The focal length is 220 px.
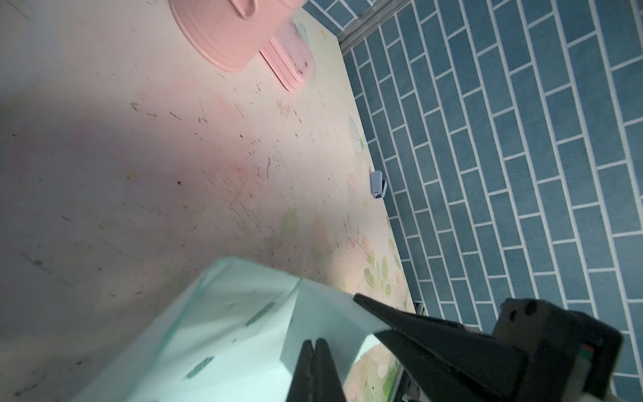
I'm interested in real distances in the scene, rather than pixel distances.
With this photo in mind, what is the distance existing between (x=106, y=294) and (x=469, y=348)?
214 mm

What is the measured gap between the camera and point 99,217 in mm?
153

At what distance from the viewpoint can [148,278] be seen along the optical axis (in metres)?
0.167

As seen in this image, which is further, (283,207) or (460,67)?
(460,67)

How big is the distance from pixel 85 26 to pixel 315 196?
27.4cm

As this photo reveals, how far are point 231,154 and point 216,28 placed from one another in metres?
0.112

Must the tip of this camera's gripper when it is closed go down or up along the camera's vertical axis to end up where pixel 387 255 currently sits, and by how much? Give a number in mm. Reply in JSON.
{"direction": "down", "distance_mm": 30}

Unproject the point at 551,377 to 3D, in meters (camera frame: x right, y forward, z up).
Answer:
(0.101, 0.094, -0.061)

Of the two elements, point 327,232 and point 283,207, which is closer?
point 283,207

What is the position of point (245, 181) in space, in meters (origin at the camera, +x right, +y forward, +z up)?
(-0.076, 0.256, 0.040)

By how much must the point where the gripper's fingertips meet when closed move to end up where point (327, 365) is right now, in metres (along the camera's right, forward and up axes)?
(0.006, -0.017, 0.005)

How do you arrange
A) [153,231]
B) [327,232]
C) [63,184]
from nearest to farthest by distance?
[63,184]
[153,231]
[327,232]

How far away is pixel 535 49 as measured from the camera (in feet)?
1.469

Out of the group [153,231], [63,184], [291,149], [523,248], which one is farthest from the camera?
[523,248]

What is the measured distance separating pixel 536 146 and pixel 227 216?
0.622 meters

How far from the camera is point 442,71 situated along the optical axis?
21.14 inches

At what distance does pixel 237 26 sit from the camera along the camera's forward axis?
218mm

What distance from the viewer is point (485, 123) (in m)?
0.512

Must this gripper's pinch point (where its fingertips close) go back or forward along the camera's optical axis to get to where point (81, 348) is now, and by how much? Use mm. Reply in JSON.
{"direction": "forward", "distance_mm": 40}

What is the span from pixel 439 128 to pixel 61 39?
0.644m

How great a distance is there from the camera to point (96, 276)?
0.477ft

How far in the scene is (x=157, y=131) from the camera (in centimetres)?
19.3

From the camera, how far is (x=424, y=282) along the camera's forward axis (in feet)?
2.160

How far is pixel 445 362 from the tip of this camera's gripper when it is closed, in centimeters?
7.0

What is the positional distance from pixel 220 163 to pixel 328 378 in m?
0.217

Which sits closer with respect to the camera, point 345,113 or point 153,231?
point 153,231

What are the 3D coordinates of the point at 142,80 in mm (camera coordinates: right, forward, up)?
(-145, 192, 111)
